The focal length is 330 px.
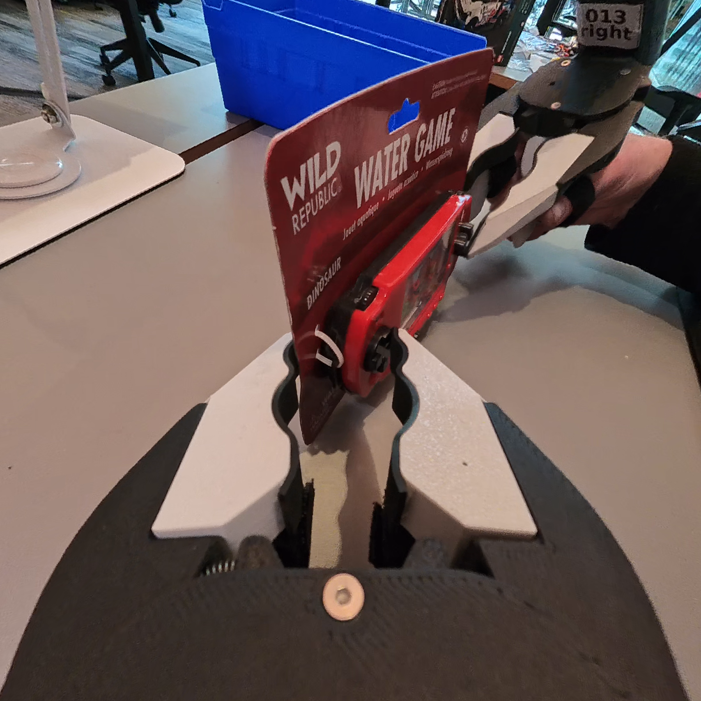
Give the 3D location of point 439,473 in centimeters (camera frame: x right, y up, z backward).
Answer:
(1.9, -2.7, -7.1)

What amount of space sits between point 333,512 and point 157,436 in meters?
0.101

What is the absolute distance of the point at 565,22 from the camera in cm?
213.6

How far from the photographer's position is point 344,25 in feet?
1.615

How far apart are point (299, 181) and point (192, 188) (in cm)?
28.2

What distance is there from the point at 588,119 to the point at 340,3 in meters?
0.447

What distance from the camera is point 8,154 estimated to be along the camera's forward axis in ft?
0.929

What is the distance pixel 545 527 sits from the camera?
0.200 ft

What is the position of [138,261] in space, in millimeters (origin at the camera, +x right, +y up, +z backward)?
(-159, 65, -249)

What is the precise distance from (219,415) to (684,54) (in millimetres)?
6242

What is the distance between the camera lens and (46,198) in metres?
0.270

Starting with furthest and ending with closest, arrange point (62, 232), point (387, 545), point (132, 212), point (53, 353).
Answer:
point (132, 212) > point (62, 232) > point (53, 353) > point (387, 545)

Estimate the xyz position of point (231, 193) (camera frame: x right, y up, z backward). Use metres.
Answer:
(-0.115, 0.149, -0.326)

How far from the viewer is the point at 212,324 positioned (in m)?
0.224

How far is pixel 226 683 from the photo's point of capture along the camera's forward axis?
0.039 meters

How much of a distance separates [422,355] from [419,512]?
0.058 metres

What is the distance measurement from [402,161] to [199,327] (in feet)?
0.518

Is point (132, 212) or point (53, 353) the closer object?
point (53, 353)

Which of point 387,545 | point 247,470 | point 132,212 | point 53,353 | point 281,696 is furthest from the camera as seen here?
point 132,212

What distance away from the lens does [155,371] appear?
195 millimetres

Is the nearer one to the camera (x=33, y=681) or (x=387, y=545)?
(x=33, y=681)

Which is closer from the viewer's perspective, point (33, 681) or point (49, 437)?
point (33, 681)

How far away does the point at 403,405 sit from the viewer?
0.103 meters
